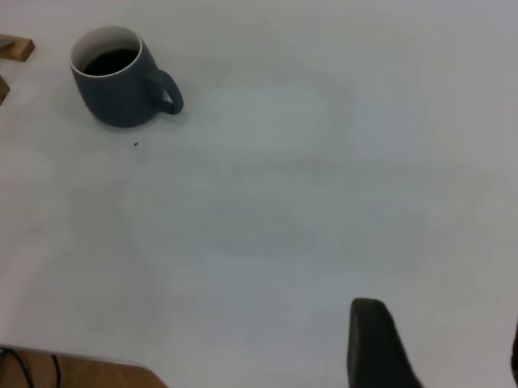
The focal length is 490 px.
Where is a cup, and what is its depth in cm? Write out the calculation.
Location: (116, 81)
Edges: (85, 104), (153, 59)
Size in the image = √((153 - 85)² + (104 - 59)²) = 82 px
True size ≈ 8.3 cm
Distance from the camera = focal length × true size / size in the image = 490 × 8.3 / 82 = 49.6 cm
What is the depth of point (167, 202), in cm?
48.3
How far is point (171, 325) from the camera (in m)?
0.426
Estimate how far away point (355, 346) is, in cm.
9.9
